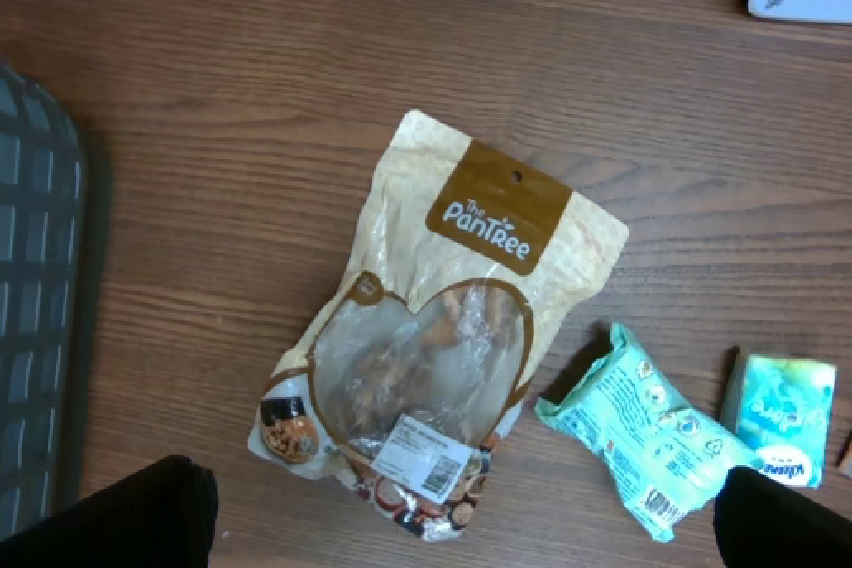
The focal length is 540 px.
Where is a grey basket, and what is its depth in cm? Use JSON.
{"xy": [7, 156], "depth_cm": 24.7}
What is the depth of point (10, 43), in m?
0.348
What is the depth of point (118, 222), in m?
0.348
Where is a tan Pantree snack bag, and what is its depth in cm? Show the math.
Position in the image: (485, 249)
Opposite edges: (355, 490), (521, 164)
Span in the image = sqrt((521 - 355)^2 + (490 - 164)^2) = 366 px
True span: about 21.5 cm
Distance = focal length * true span / span in the image = 540 * 21.5 / 366 = 31.7 cm
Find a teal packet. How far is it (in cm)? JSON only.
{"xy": [780, 389], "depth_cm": 30.3}
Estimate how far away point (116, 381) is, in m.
0.351
